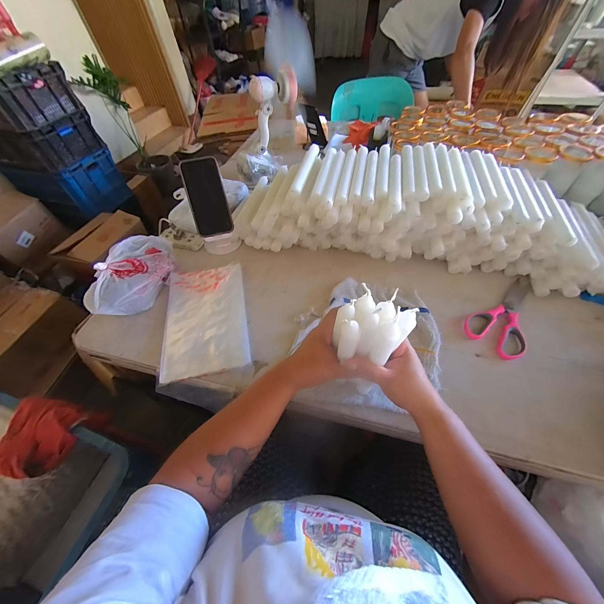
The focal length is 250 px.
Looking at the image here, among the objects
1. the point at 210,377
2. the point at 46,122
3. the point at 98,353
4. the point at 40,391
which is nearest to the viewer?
the point at 210,377

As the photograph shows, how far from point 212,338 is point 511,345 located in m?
0.531

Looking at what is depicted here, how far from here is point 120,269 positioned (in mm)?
528

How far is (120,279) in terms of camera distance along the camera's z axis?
50.4 centimetres

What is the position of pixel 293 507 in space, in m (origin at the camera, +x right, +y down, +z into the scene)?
(-0.010, 0.227, 0.281)

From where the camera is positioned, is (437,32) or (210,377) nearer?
(210,377)

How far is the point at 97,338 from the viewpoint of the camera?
516 mm

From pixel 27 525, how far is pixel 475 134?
1472 mm

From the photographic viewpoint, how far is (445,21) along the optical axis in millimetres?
1347

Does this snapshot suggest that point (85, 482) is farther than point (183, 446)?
Yes

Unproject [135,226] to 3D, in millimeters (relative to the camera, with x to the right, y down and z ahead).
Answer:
(-932, -422, 1421)

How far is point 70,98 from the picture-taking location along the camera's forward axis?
4.620 ft

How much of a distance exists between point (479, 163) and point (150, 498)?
2.590 ft

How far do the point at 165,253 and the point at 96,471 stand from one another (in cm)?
72.6

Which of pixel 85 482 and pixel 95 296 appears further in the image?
pixel 85 482

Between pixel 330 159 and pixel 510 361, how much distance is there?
20.26 inches

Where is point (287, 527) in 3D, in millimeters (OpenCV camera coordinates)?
(-13, 207, 234)

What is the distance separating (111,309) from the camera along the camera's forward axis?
0.482 meters

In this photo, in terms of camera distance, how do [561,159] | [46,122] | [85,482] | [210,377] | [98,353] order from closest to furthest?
[210,377]
[98,353]
[561,159]
[85,482]
[46,122]

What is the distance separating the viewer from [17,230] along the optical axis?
1.375 metres

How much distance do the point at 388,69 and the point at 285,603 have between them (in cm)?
212.2

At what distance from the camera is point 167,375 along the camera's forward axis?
0.444m

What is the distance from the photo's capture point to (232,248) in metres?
0.665
